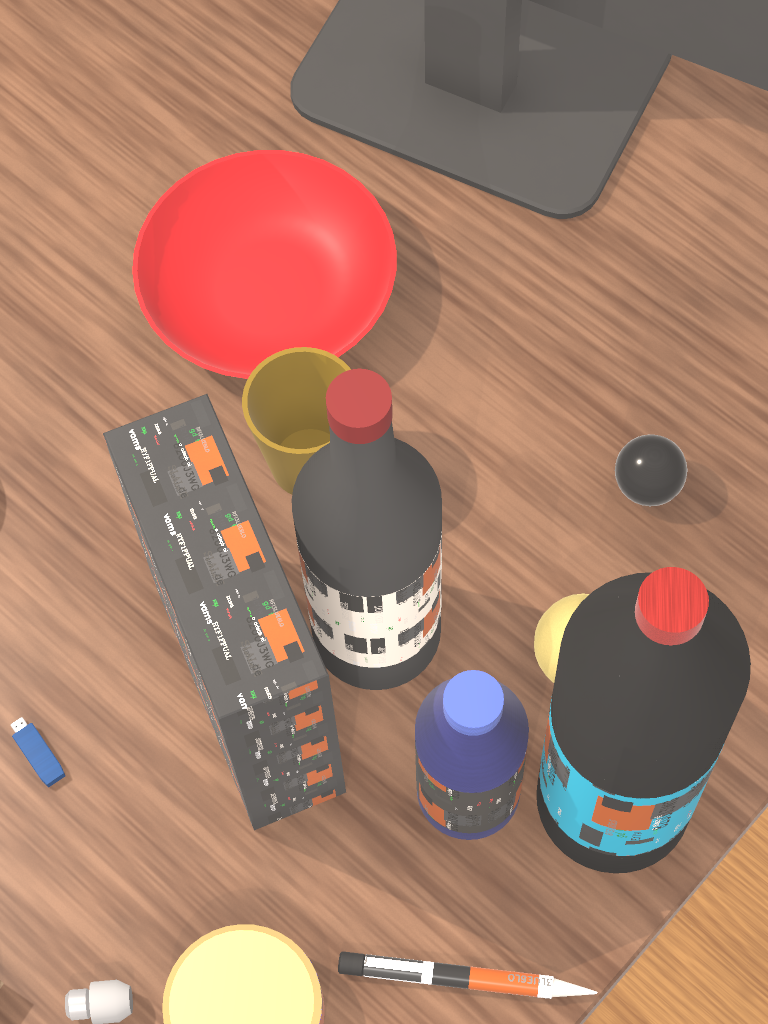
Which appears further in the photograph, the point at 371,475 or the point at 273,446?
the point at 273,446

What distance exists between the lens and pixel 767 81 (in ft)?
3.96

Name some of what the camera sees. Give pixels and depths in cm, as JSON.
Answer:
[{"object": "bowl", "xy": [263, 260], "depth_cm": 128.3}, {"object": "ball", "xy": [651, 470], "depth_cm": 117.8}]

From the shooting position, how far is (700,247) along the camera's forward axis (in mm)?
1284

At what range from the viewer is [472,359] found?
4.120 ft

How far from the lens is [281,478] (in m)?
1.20

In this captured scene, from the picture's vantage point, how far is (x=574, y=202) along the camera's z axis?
1.29 metres

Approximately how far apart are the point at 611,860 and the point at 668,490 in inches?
8.83

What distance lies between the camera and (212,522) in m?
0.99

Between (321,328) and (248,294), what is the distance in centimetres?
5.3

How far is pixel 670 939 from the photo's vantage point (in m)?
2.02

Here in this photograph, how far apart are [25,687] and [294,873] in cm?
19.4

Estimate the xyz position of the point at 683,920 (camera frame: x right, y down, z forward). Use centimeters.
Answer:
(30.1, 41.0, 202.2)

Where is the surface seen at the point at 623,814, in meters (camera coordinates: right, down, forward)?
(0.120, 0.152, 1.011)

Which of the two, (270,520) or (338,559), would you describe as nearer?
(338,559)

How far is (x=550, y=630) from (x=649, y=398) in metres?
0.19

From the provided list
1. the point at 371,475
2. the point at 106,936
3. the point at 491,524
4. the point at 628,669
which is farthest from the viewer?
the point at 491,524

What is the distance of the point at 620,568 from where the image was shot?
3.929ft
